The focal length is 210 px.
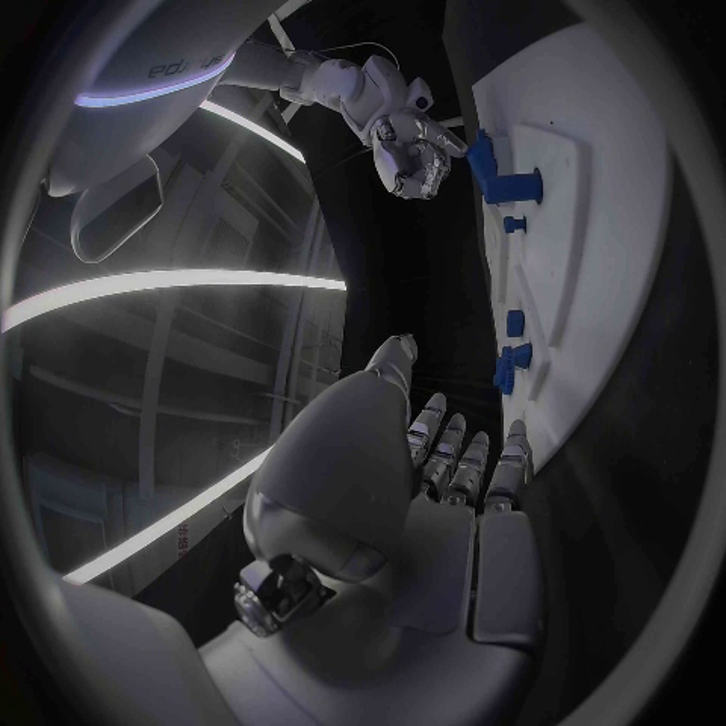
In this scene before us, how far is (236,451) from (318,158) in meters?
2.509

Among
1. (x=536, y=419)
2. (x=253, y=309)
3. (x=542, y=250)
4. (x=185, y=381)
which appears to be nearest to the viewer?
(x=542, y=250)

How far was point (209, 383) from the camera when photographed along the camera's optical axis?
170.6 centimetres

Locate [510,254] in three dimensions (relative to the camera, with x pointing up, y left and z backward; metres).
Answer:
(0.090, -0.150, -0.173)

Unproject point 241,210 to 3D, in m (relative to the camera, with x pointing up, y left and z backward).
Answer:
(1.382, 1.416, -1.851)

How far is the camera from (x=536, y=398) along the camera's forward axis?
12.1cm

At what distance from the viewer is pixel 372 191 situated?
1160 millimetres

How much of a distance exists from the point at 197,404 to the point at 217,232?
1.429m

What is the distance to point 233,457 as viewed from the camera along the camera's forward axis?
6.804 ft

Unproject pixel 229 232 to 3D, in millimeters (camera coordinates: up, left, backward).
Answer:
(1141, 1489, -1786)

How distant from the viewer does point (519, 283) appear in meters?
0.136

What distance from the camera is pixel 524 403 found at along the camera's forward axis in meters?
0.152

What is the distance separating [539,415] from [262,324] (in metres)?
2.497

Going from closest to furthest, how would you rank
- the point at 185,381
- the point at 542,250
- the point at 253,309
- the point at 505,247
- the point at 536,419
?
the point at 542,250
the point at 536,419
the point at 505,247
the point at 185,381
the point at 253,309

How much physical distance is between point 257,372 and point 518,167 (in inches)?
92.47

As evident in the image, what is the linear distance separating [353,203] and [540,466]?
1.519 m

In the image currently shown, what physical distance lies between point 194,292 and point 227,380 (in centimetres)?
78.8

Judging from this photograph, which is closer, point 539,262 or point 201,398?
point 539,262

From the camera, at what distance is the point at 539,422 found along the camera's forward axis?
0.372 ft

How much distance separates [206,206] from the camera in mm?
1501

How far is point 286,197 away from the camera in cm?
229.5

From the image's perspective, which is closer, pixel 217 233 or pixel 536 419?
pixel 536 419

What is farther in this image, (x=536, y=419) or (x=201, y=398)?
(x=201, y=398)
